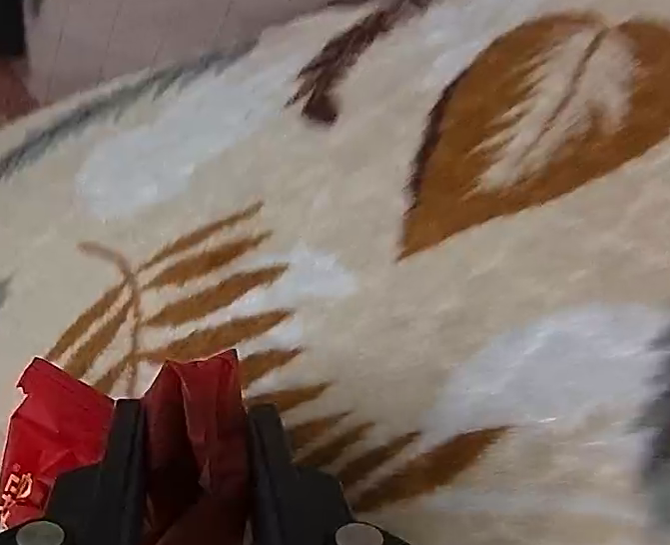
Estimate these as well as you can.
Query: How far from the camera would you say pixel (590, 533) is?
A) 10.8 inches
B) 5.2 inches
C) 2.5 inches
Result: B
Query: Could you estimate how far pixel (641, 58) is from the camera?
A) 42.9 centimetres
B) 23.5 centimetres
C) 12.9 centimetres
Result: B
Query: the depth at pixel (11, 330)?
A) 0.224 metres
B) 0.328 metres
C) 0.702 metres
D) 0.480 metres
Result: A
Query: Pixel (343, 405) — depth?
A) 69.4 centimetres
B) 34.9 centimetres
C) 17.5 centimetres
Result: C
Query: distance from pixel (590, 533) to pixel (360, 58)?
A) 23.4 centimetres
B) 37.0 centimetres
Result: A
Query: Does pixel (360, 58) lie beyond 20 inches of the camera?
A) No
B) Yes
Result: A
